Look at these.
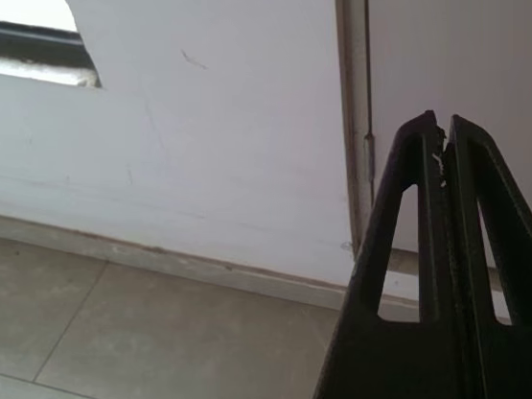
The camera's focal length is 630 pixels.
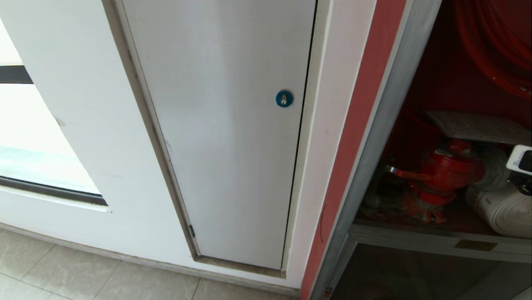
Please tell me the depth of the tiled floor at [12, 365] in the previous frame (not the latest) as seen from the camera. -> Approx. 1.321 m.
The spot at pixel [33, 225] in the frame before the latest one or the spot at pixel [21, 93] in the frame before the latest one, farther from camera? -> The spot at pixel [33, 225] in the frame before the latest one.
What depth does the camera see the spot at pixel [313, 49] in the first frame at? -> Approx. 0.812 m.
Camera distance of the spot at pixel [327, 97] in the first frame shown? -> Approx. 0.867 m.
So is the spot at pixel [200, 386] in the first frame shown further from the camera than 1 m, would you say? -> Yes.
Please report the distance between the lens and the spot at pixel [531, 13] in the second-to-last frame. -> Approx. 0.680 m.
